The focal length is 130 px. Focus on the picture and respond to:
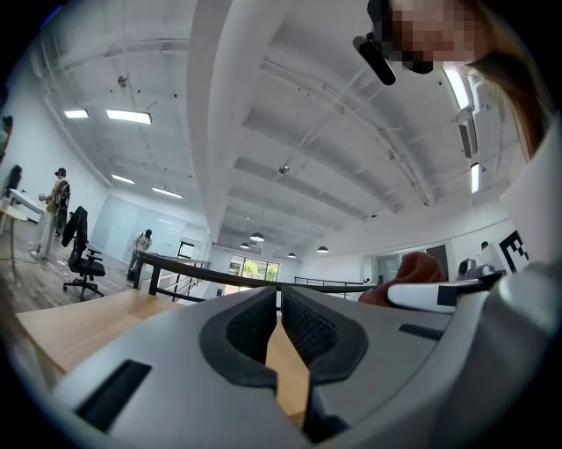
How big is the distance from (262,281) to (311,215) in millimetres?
5114

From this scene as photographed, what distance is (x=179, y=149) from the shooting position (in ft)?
9.514

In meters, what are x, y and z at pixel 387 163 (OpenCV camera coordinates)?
(2.699, -1.463, 2.664)

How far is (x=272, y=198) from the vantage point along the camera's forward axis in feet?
17.018

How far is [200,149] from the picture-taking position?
130.2 centimetres

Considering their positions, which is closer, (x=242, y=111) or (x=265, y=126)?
(x=242, y=111)

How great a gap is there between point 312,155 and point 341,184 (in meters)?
1.514

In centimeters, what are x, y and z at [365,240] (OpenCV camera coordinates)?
(385.4, 88.4, 539.7)

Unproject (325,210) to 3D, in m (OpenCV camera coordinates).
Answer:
(1.864, -0.437, 5.374)

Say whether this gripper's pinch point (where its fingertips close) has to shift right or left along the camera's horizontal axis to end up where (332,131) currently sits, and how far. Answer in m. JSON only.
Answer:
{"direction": "right", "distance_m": 1.061}

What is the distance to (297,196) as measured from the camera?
482.1cm

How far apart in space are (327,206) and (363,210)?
157.3 cm

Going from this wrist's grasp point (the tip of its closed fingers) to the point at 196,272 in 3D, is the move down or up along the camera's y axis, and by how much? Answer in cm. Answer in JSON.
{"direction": "down", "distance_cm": 33.8}

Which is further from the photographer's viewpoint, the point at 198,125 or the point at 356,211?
the point at 356,211

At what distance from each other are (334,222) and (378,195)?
2576 millimetres

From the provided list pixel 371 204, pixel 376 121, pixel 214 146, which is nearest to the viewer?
pixel 214 146

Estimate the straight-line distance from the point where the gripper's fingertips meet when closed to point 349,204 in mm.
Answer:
5517

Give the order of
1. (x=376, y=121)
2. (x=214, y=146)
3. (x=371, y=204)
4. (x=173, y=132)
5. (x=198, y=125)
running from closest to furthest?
1. (x=198, y=125)
2. (x=214, y=146)
3. (x=376, y=121)
4. (x=173, y=132)
5. (x=371, y=204)

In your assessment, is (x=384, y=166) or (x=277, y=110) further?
(x=384, y=166)

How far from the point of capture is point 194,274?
0.873 metres

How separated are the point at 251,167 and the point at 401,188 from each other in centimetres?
476.7

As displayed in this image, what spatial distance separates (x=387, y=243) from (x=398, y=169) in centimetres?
335.7

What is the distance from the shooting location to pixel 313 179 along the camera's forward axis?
12.770 ft

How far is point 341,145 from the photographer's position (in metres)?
2.612

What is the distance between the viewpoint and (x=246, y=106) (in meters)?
1.843

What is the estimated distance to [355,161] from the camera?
295.2cm

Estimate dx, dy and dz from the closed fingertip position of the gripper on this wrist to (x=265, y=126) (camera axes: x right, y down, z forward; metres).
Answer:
(-0.332, -2.100, 2.393)
